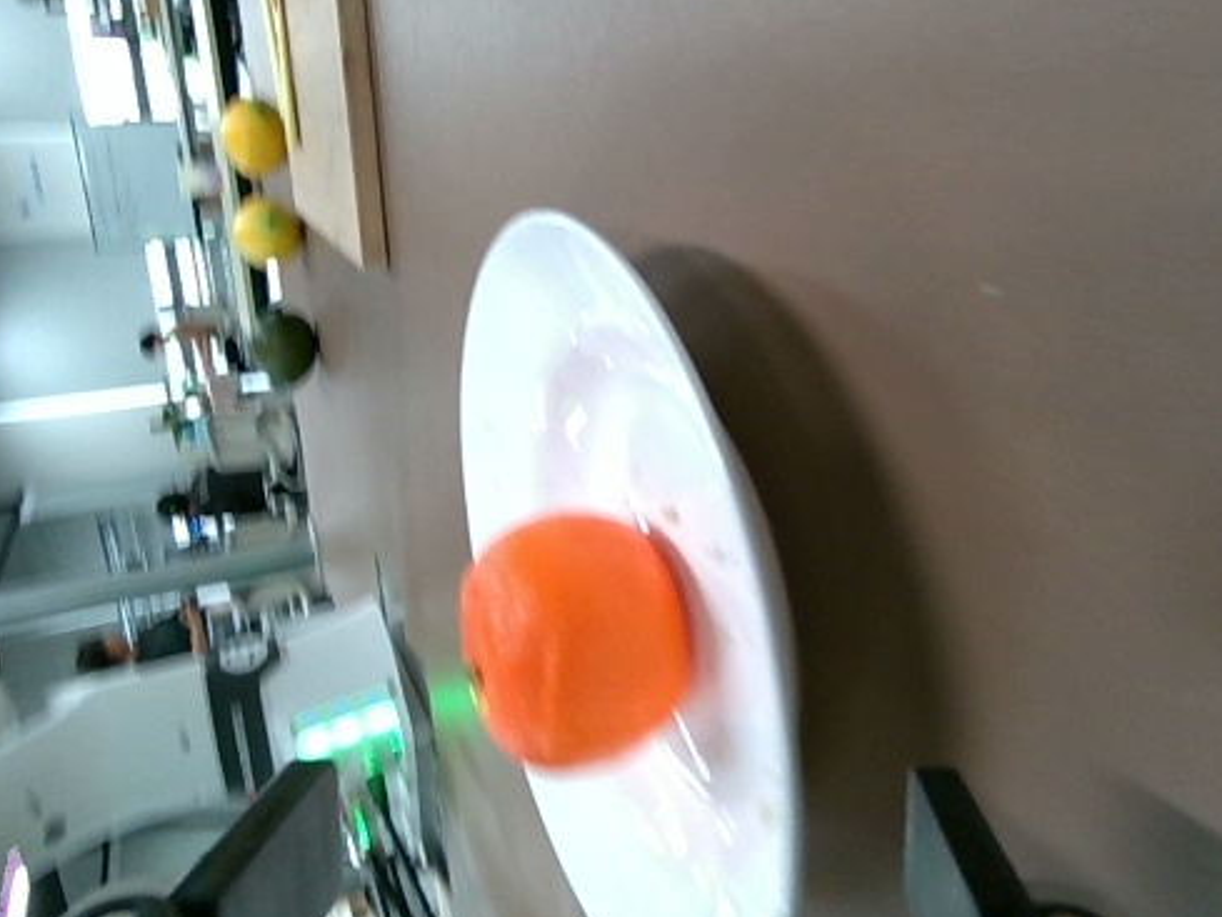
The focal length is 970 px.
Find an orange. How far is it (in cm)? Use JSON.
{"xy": [578, 640], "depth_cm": 24.3}
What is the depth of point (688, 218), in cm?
24.8
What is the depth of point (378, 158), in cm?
58.0
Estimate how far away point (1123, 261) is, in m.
0.136
